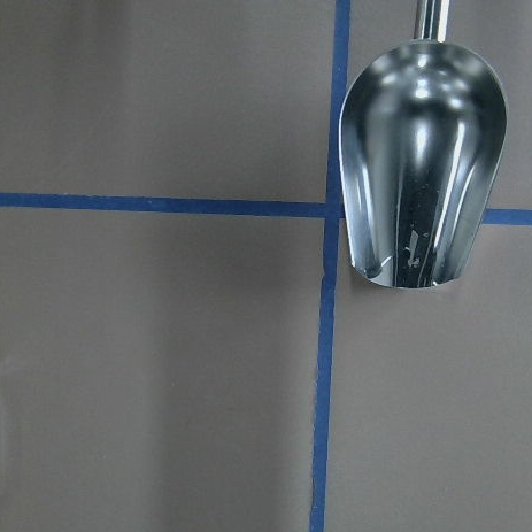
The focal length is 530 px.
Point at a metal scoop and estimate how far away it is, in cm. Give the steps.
Position in the image: (422, 120)
Edge pixels: (339, 139), (501, 148)
Size in pixels = √((501 − 339)² + (148 − 139)²) = 162 px
Actual size ≈ 9.4 cm
Distance = focal length × actual size ÷ size in pixels = 530 × 9.4 ÷ 162 = 30.8 cm
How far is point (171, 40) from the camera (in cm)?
36.7
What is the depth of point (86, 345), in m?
0.38
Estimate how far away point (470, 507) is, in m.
0.35
